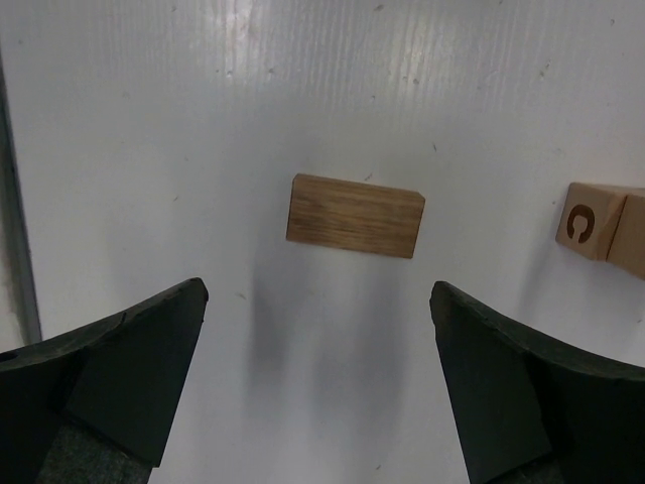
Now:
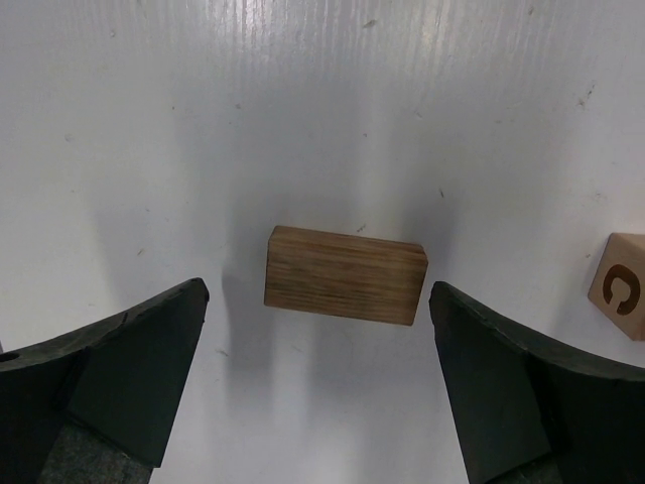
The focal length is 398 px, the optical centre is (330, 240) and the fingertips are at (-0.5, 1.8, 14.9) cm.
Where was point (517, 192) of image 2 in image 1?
[495, 146]
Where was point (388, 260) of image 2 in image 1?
[392, 198]
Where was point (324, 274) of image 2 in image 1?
[339, 210]
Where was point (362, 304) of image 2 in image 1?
[369, 237]
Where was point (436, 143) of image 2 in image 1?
[430, 105]
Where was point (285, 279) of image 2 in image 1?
[306, 215]
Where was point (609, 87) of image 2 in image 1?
[562, 61]
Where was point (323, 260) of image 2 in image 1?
[338, 197]
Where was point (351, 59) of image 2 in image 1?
[363, 35]
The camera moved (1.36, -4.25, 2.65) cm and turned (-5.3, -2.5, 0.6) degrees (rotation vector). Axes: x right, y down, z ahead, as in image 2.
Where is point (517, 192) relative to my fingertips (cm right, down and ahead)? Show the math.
Same point in image 1: (495, 146)
Lens distortion: small
Corrected for the turn = (495, 146) rotated by (5.3, 2.5, -0.6) degrees = (519, 102)
Shift in y = 102 − 192 = -90 px
Pixels from centre = 102 − 240 = -138 px
Depth = (focal length × move down − pixels from centre × move ahead) ÷ shift = (398 × (-4.25) − (-138) × 2.65) ÷ (-90) = (-1691.5 − (-365.7)) ÷ (-90) = -1325.8 ÷ (-90) = 14.7 cm
Right of the camera = (x − centre x) × depth ÷ focal length = (517 − 330) × 14.7 ÷ 398 = 6.9 cm
Down from the camera = (y − centre y) × depth ÷ focal length = (192 − 240) × 14.7 ÷ 398 = -1.8 cm
From the fingertips = (right, down, depth) − fingertips = (6.9, -1.8, 14.7) − (-0.5, 1.8, 14.9) = (7.4, -3.6, -0.2) cm
Would closing now pinch that exact spot? no
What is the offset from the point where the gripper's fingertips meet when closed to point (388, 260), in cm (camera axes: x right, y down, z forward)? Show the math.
Same point in image 1: (392, 198)
Lens distortion: small
Corrected for the turn = (392, 198) rotated by (5.3, 2.5, -0.6) degrees = (410, 159)
Shift in y = 159 − 260 = -101 px
Pixels from centre = 159 − 240 = -81 px
Depth = (focal length × move down − pixels from centre × move ahead) ÷ shift = (398 × (-4.25) − (-81) × 2.65) ÷ (-101) = (-1691.5 − (-214.65)) ÷ (-101) = -1476.85 ÷ (-101) = 14.6 cm
Right of the camera = (x − centre x) × depth ÷ focal length = (388 − 330) × 14.6 ÷ 398 = 2.1 cm
Down from the camera = (y − centre y) × depth ÷ focal length = (260 − 240) × 14.6 ÷ 398 = 0.7 cm
From the fingertips = (right, down, depth) − fingertips = (2.1, 0.7, 14.6) − (-0.5, 1.8, 14.9) = (2.6, -1.1, -0.3) cm
Would closing now pinch that exact spot? maybe
